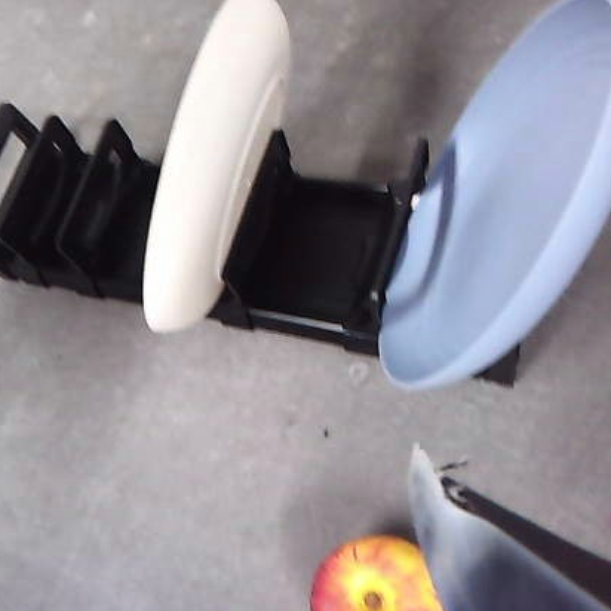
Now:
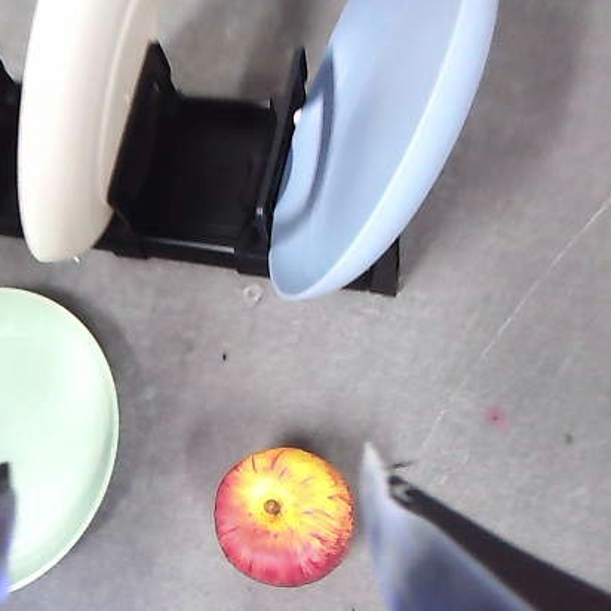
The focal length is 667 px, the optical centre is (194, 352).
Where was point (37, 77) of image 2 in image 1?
[175, 162]
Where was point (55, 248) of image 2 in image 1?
[171, 319]
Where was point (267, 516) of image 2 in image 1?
[367, 609]
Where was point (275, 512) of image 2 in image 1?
[375, 606]
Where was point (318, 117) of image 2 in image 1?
[436, 205]
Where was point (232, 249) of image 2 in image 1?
[340, 327]
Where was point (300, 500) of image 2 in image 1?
[403, 596]
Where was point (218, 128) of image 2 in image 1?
[333, 208]
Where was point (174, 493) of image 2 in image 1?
[266, 569]
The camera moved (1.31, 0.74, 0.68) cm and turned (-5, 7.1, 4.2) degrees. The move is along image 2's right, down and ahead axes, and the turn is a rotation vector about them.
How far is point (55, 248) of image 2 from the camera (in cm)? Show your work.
Match in image 1: (171, 319)
Lens distortion: small
Without the rotation = (171, 319) rotated by (5, -7.1, -4.2) degrees = (82, 264)
Shift in x = 82 - 55 = 27 px
Pixels from centre = 82 - 194 = -112 px
Depth = (focal length × move right - pixels from centre × move ahead) / shift = (667 × 1.31 - (-112) × 0.68) / 27 = (873.77 - (-76.16)) / 27 = 949.93 / 27 = 35.2 cm
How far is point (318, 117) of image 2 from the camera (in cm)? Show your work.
Match in image 1: (436, 205)
Lens distortion: small
Without the rotation = (436, 205) rotated by (5, -7.1, -4.2) degrees = (337, 135)
Shift in x = 337 - 318 = 19 px
Pixels from centre = 337 - 194 = 143 px
Depth = (focal length × move right - pixels from centre × move ahead) / shift = (667 × 1.31 - 143 × 0.68) / 19 = (873.77 - 97.24) / 19 = 776.53 / 19 = 40.9 cm
